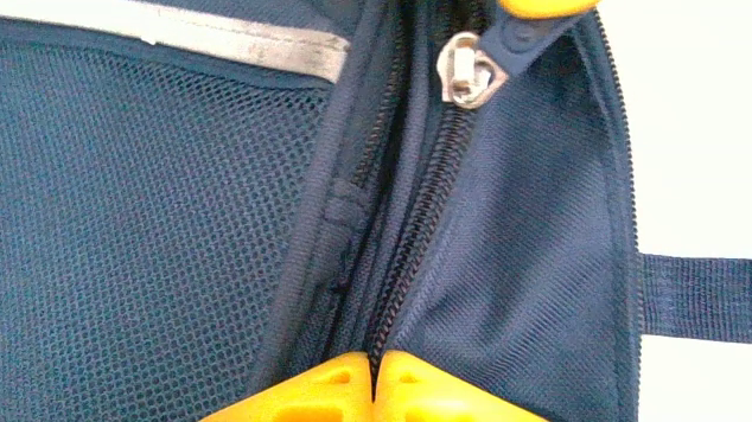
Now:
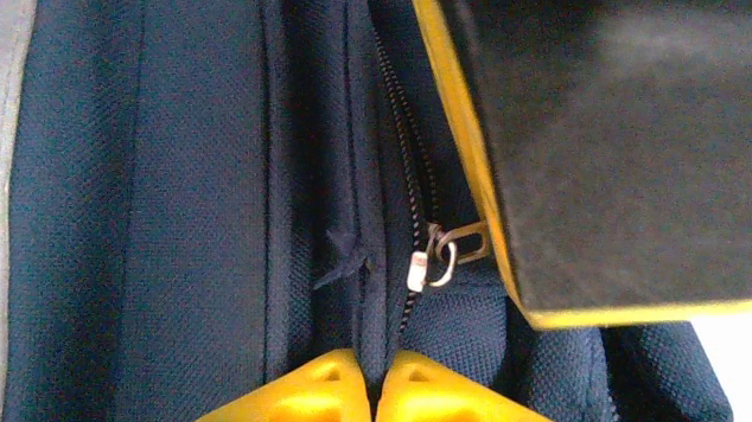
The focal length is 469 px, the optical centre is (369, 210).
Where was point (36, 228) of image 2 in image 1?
[182, 168]
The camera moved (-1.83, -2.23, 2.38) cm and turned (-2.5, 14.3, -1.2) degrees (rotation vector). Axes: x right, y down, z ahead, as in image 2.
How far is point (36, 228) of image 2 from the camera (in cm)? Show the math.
Match in image 1: (182, 168)
Lens distortion: small
With the camera's turn undone = (182, 168) rotated by (2.5, -14.3, 1.2) degrees = (28, 133)
Shift in y = 133 - 228 = -95 px
Pixels from centre = 133 - 210 = -77 px
Depth = (focal length * move down - pixels from centre * move ahead) / shift = (469 * (-2.23) - (-77) * 2.38) / (-95) = (-1045.87 - (-183.26)) / (-95) = -862.61 / (-95) = 9.1 cm
